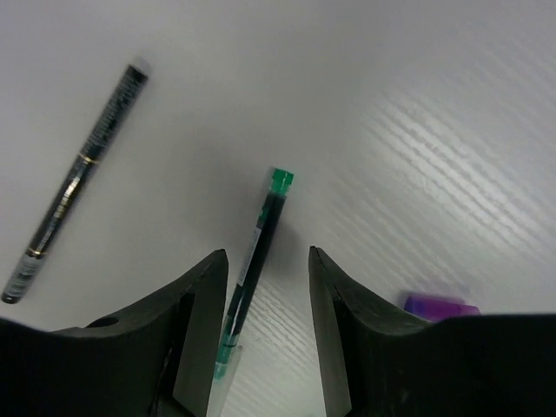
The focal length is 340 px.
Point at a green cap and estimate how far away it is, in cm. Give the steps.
Position in the image: (282, 178)
Endpoints: (277, 192), (285, 170)
Size in pixels = sqrt((285 - 277)^2 + (192 - 170)^2) = 23 px
True size ≈ 1.1 cm
Depth = focal length * true size / size in pixels = 340 * 1.1 / 23 = 16.3 cm
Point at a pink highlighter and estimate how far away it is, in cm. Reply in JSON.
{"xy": [431, 307], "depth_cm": 16.0}
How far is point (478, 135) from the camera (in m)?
0.154
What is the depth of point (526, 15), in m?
0.144
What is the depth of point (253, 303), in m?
0.177
